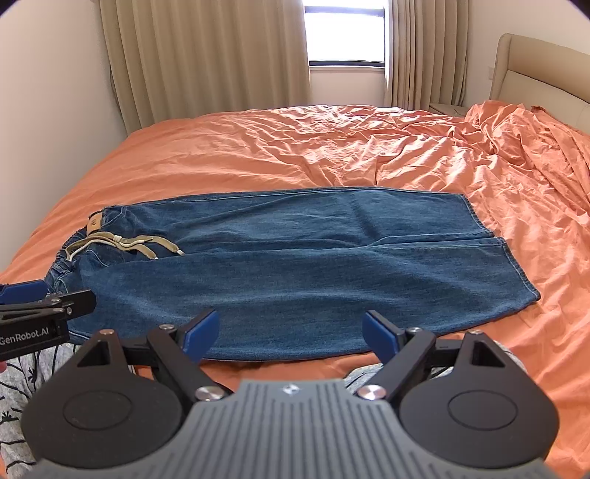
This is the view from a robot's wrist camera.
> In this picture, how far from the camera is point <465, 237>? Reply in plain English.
It's 47.0 centimeters away.
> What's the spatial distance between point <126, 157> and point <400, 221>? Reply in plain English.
Best guess: 99.5 centimeters.
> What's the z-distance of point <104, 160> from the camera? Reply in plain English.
Estimated at 91.3 centimeters.
